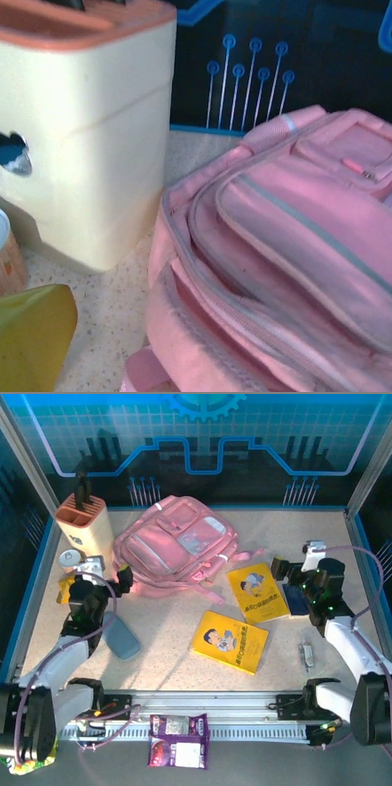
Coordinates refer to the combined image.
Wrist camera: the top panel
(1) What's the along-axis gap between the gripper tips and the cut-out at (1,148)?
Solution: The remaining forward travel before the fingers are even with the cut-out at (1,148) is 148 millimeters.
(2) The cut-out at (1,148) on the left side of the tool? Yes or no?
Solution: yes
